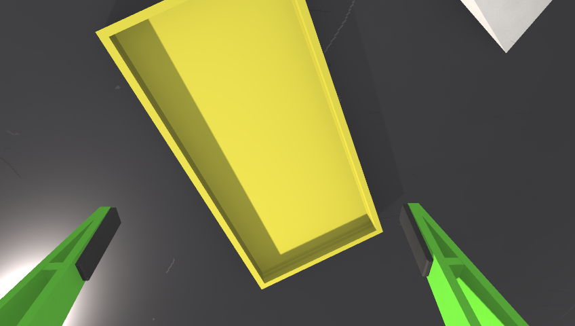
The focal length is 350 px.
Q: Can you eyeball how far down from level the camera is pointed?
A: 61°
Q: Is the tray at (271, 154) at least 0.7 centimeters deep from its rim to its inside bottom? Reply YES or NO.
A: YES
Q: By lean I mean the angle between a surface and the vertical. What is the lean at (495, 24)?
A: 77°
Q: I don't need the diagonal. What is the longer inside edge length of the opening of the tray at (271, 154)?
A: 16.3 centimeters
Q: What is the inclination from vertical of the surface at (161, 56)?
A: 90°
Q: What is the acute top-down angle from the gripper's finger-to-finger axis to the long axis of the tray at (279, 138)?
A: 68°
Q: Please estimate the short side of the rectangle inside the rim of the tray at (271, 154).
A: 8.0 centimeters
